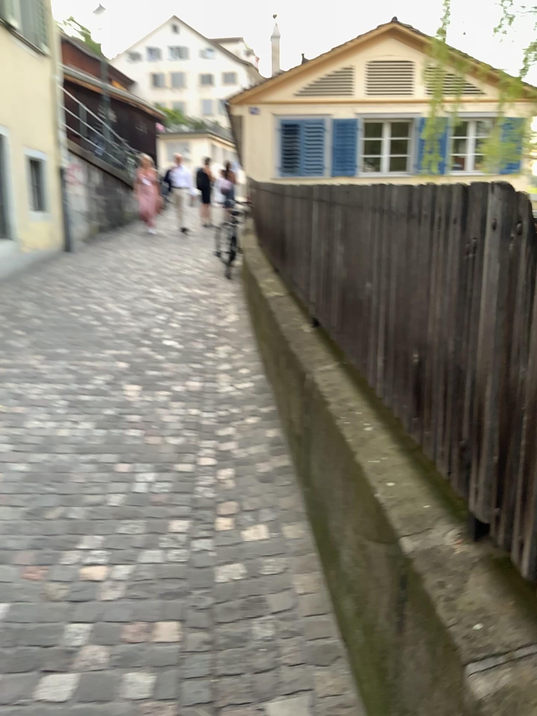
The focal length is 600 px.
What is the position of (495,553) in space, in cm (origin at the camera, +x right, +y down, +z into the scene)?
(42, 37, 112)

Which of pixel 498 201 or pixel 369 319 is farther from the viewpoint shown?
pixel 369 319

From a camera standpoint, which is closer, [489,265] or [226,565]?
[489,265]

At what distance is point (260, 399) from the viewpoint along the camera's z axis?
3738 mm

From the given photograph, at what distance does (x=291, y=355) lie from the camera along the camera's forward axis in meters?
2.82

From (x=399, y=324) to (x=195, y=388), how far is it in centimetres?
266

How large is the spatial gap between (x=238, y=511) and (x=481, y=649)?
1.69 metres

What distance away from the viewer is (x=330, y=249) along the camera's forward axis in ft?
7.58

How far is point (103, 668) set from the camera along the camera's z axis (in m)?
1.76

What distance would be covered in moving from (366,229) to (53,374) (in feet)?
9.86

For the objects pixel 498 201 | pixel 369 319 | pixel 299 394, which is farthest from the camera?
pixel 299 394

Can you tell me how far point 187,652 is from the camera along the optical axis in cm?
183

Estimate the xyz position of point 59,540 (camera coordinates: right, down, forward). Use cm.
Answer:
(-82, 72, 235)

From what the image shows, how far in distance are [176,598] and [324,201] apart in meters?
1.55

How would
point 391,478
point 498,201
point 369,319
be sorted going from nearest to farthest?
point 498,201
point 391,478
point 369,319

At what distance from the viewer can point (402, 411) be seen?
1447mm

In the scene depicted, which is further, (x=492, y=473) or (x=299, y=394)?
(x=299, y=394)

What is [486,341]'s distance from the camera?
99 centimetres

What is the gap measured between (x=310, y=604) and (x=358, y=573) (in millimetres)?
523

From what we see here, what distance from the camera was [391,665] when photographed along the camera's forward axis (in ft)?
4.19

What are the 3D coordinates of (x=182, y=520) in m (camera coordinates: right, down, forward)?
(-0.36, 0.68, 2.50)

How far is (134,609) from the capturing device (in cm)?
200

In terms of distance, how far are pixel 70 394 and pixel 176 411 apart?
0.73 meters
